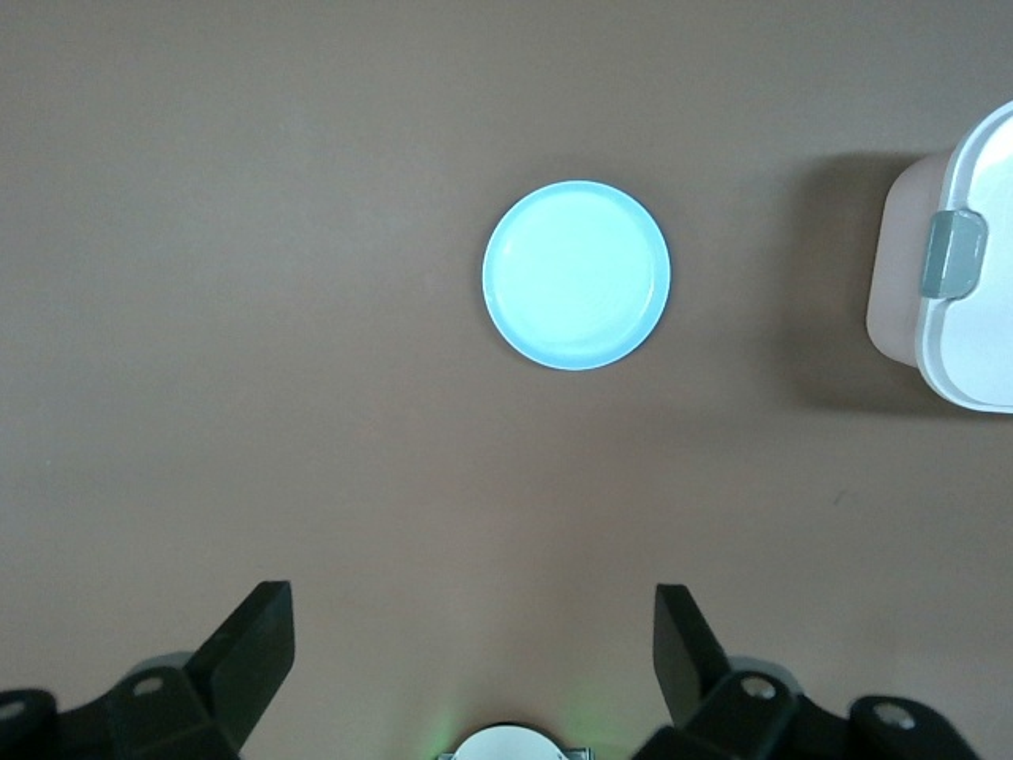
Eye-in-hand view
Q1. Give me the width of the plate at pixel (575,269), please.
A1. 18 cm

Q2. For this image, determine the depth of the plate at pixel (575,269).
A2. 61 cm

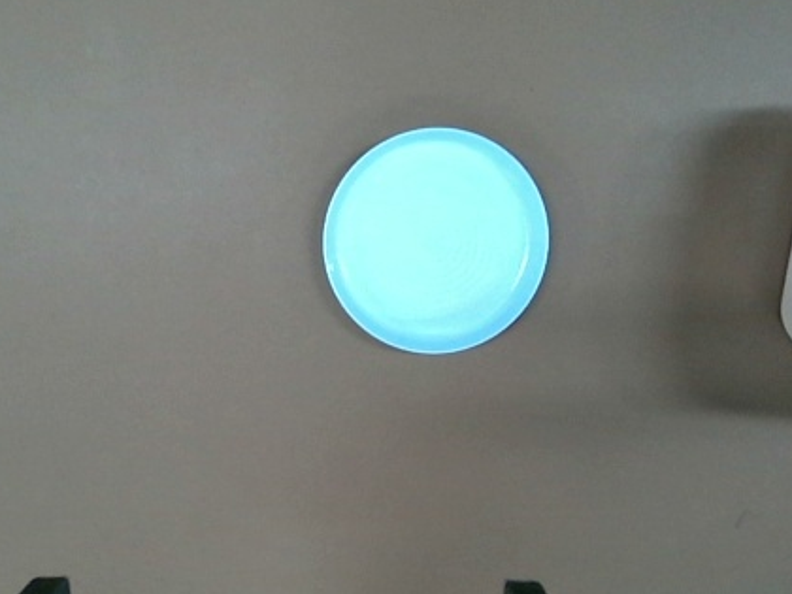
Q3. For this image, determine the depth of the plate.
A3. 61 cm

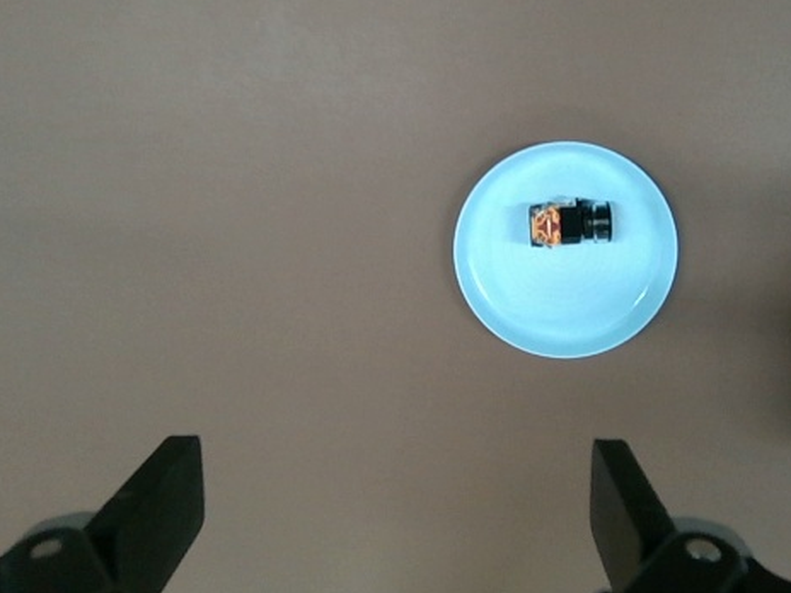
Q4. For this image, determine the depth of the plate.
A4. 57 cm

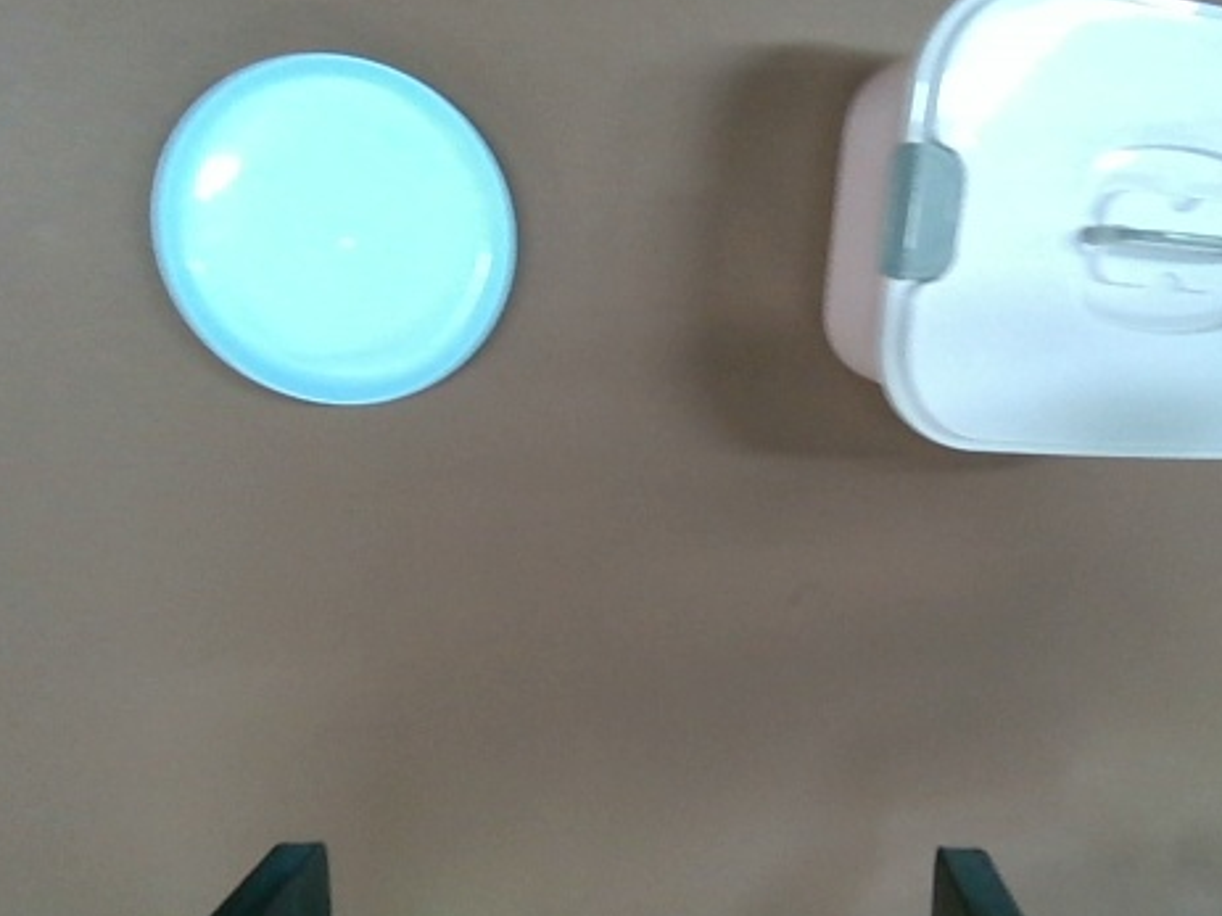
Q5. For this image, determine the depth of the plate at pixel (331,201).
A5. 56 cm

